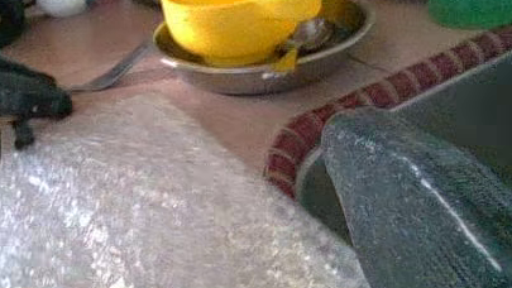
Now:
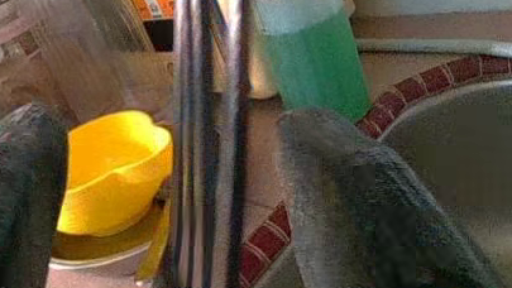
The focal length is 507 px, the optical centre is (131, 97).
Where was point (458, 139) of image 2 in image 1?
out of view
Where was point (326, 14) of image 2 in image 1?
out of view
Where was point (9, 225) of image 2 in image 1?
on the gripper
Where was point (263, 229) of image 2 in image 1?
[377, 85]
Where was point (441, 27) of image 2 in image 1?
out of view
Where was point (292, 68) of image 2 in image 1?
out of view
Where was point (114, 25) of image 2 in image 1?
out of view
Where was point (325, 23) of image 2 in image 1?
out of view
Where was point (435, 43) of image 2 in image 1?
out of view
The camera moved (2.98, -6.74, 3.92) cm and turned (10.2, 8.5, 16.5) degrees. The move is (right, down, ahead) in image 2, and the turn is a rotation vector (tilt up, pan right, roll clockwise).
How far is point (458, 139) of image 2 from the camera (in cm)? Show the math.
Same point in image 1: out of view, so can't triangulate
Estimated depth ~ 36.1 cm
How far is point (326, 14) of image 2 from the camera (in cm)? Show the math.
Same point in image 1: out of view, so can't triangulate
Estimated depth ~ 33.2 cm
